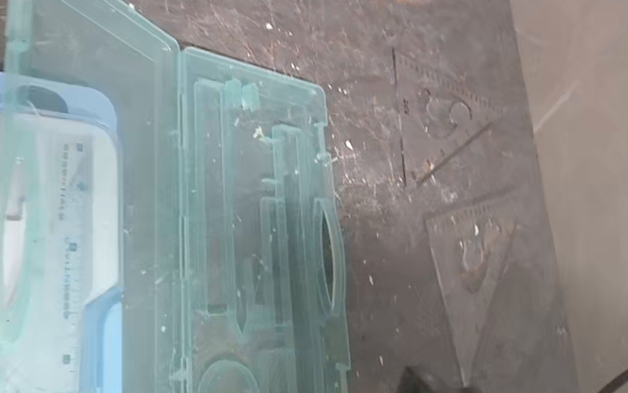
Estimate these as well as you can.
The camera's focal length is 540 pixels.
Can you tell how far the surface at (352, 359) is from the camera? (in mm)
460 millimeters
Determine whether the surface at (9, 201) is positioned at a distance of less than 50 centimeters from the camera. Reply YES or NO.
YES
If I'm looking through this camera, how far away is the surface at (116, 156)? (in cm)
29.1 centimeters
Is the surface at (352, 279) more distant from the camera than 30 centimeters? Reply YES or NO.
YES
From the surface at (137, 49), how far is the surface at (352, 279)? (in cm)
24.9 centimeters
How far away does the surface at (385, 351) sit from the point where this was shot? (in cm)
49.5 centimeters
